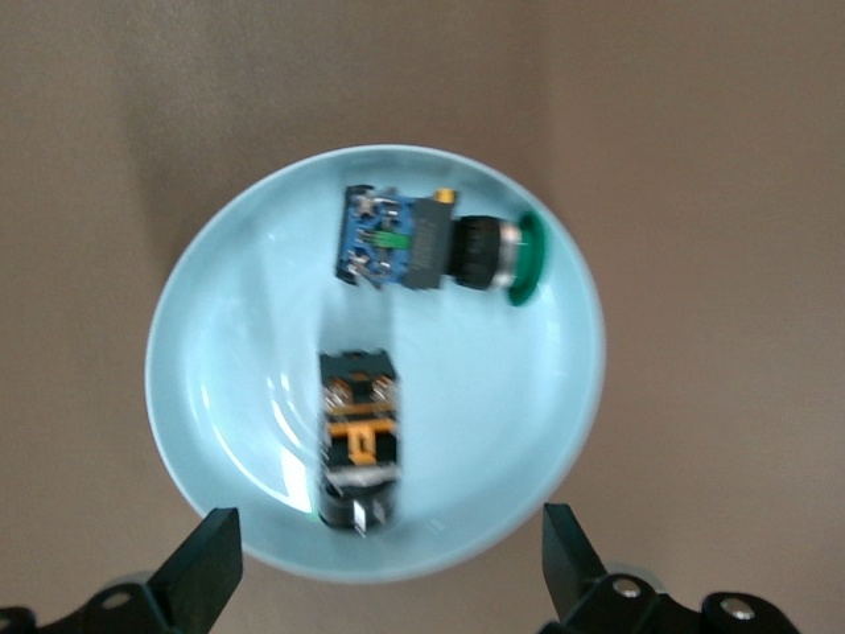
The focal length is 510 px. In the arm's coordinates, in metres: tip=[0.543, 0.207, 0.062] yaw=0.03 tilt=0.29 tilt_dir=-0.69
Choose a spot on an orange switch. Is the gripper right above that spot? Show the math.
Orange switch: at (357, 436)
Spot straight below the gripper: (378, 458)
Offset right in the picture ≈ -0.008 m
Offset up in the picture ≈ 0.010 m
Picture right, in the arm's axes = (cos(yaw), sin(yaw)) = (cos(0.03), sin(0.03)) = (1.000, 0.030)
Picture up, in the arm's axes = (-sin(yaw), cos(yaw)) = (-0.030, 1.000)
Move = offset right × picture right + offset up × picture up = -0.008 × (1.000, 0.030) + 0.010 × (-0.030, 1.000) = (-0.008, 0.010) m
Target = tip + move = (0.543, 0.207) + (-0.008, 0.010) = (0.535, 0.217) m
Length of the move = √((-0.008)² + 0.010²) = 0.013 m
Lined up (within 0.02 m)? 0.013 < 0.02, so yes
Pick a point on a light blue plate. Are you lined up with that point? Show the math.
Light blue plate: at (502, 396)
Spot straight below the gripper: (378, 458)
Offset right in the picture ≈ 0.063 m
Offset up in the picture ≈ 0.004 m
Picture right, in the arm's axes = (cos(yaw), sin(yaw)) = (cos(0.03), sin(0.03)) = (1.000, 0.030)
Picture up, in the arm's axes = (-sin(yaw), cos(yaw)) = (-0.030, 1.000)
Move = offset right × picture right + offset up × picture up = 0.063 × (1.000, 0.030) + 0.004 × (-0.030, 1.000) = (0.063, 0.006) m
Target = tip + move = (0.543, 0.207) + (0.063, 0.006) = (0.606, 0.213) m
Length of the move = √(0.063² + 0.006²) = 0.063 m
Lined up (within 0.02 m)? 0.063 ≥ 0.02, so no
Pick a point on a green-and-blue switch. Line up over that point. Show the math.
Green-and-blue switch: at (423, 248)
Spot straight below the gripper: (378, 458)
Offset right in the picture ≈ 0.020 m
Offset up in the picture ≈ 0.079 m
Picture right, in the arm's axes = (cos(yaw), sin(yaw)) = (cos(0.03), sin(0.03)) = (1.000, 0.030)
Picture up, in the arm's axes = (-sin(yaw), cos(yaw)) = (-0.030, 1.000)
Move = offset right × picture right + offset up × picture up = 0.020 × (1.000, 0.030) + 0.079 × (-0.030, 1.000) = (0.018, 0.080) m
Target = tip + move = (0.543, 0.207) + (0.018, 0.080) = (0.561, 0.287) m
Length of the move = √(0.018² + 0.080²) = 0.082 m
Lined up before moving (within 0.02 m)? 0.082 ≥ 0.02, so no
